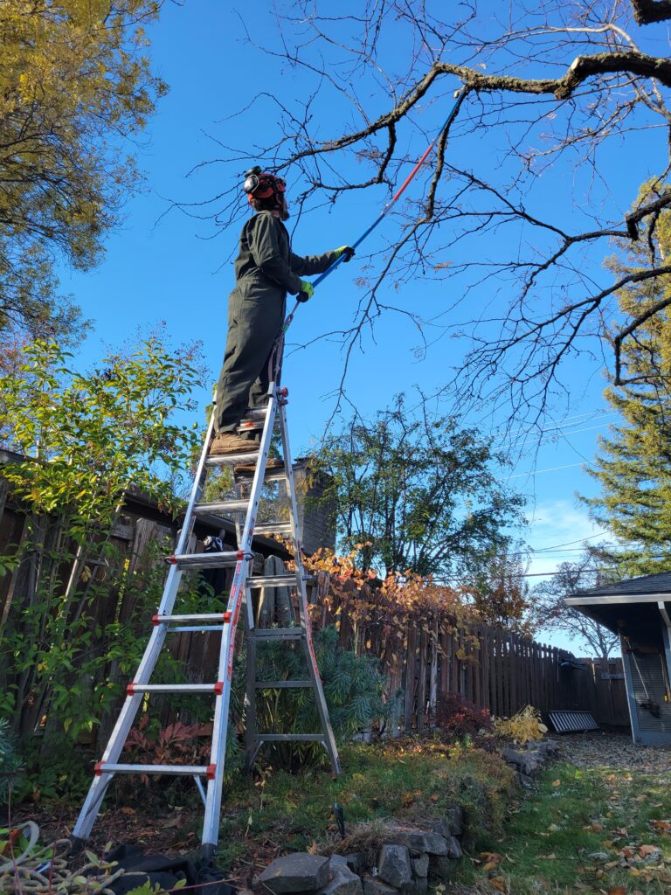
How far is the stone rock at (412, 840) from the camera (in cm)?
311.8
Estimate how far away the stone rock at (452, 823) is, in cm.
371.1
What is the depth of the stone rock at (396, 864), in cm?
281.2
